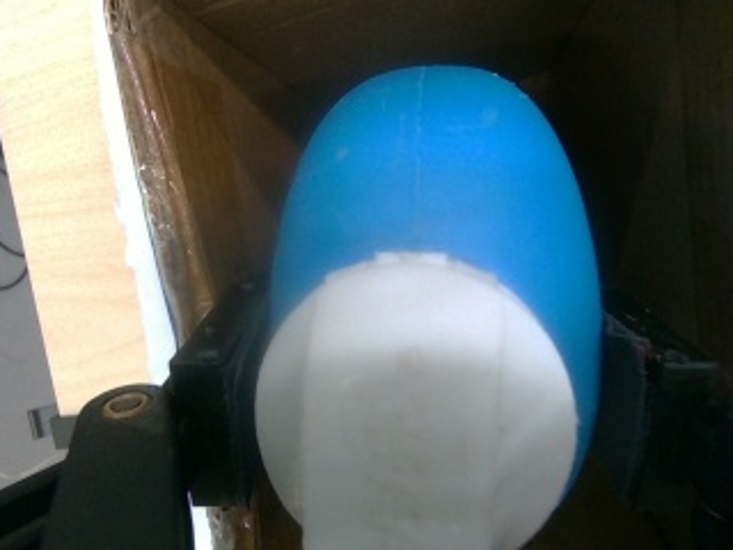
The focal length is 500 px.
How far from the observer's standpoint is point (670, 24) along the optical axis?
9.3 centimetres

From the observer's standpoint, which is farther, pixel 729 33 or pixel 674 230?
pixel 674 230

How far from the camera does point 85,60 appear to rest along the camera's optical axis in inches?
10.89

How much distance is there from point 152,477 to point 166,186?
4.9 cm

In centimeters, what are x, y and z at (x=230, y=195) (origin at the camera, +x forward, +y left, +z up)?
(8.9, 2.4, 1.4)

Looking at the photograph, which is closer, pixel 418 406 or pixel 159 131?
pixel 418 406

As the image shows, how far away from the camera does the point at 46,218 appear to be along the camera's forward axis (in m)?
0.30

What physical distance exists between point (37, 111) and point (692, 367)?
1.117 ft

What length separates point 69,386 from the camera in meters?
0.32

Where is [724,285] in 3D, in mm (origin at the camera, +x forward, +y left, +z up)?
(85, -62, -2)

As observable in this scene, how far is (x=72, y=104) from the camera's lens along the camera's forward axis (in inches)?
11.12

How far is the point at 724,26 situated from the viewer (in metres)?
0.08

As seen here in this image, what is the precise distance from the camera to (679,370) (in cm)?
6.7

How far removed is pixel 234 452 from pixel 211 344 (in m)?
0.02

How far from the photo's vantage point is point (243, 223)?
3.69 inches

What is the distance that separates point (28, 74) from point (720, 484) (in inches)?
14.07

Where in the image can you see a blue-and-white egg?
(434, 299)

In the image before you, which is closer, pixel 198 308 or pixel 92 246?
pixel 198 308
